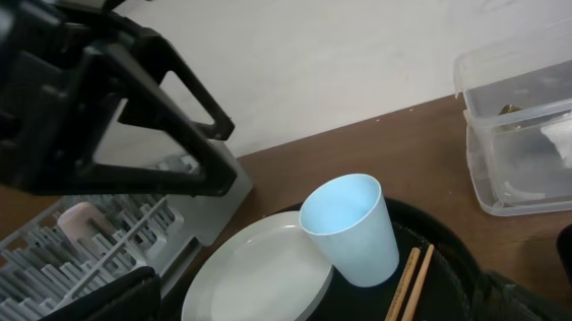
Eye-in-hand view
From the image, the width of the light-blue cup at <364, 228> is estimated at 2.6 in.
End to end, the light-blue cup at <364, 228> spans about 4.0 in.
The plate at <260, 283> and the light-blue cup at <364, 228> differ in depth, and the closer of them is the light-blue cup.
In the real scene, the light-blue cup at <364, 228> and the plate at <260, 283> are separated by 6.9 in, point to point.
